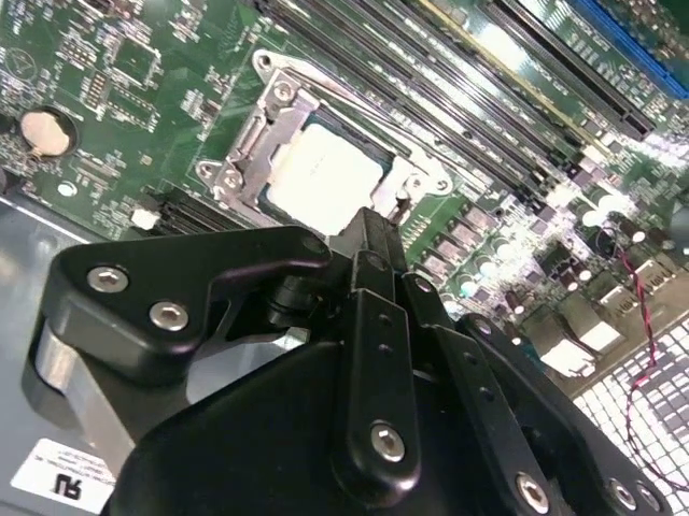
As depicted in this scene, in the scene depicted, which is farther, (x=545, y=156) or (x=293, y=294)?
(x=545, y=156)

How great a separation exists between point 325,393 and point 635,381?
179 mm

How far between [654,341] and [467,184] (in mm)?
115

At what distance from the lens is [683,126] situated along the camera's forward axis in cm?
18.5

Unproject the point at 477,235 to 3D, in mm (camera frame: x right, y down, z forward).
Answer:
(68, -10, 214)

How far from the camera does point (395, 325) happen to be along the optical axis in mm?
93

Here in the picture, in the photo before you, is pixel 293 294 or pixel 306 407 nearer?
pixel 306 407

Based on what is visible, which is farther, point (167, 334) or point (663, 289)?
point (663, 289)

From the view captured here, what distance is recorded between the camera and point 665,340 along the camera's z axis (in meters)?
0.195

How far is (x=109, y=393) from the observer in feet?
0.213

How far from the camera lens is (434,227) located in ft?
0.698

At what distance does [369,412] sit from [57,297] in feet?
0.171

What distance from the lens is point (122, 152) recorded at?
197mm

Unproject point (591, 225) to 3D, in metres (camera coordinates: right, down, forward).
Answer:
(0.118, -0.015, 0.201)

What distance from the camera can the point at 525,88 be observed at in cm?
17.7

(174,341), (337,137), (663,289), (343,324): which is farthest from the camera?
(663,289)

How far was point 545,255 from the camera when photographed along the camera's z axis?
21.9 centimetres

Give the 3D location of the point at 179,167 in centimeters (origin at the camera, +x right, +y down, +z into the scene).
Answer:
(-7.7, -4.2, 20.0)

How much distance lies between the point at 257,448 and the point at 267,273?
0.044 meters

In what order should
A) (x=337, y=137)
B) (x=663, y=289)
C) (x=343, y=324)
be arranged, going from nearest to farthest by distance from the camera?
(x=343, y=324) < (x=337, y=137) < (x=663, y=289)

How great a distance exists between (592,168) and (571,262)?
0.053 metres

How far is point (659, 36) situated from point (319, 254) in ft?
0.463

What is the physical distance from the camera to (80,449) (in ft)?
0.476
